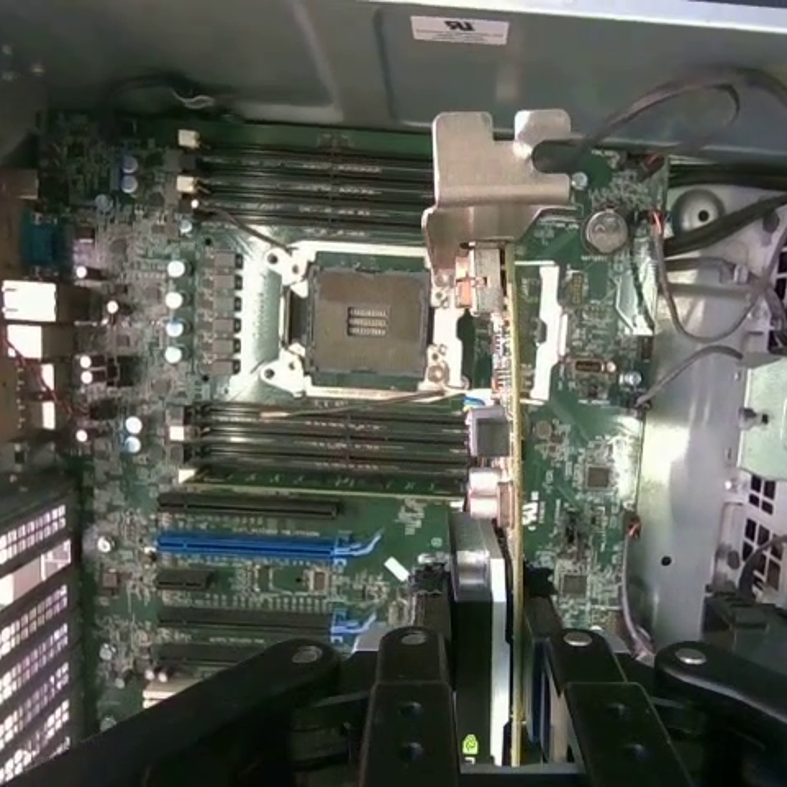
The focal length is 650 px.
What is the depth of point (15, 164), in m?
0.28
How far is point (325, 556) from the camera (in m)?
0.33
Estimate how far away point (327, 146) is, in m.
0.31
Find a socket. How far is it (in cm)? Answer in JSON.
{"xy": [361, 320], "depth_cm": 31.6}
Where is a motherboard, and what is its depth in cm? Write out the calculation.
Pixel: (250, 410)
Endpoints: (72, 419), (641, 434)
Size in the image = sqrt((641 - 72)^2 + (434 - 419)^2) = 569 px
Actual size ≈ 28.3 cm
Depth = focal length * actual size / size in the image = 650 * 28.3 / 569 = 32.3 cm
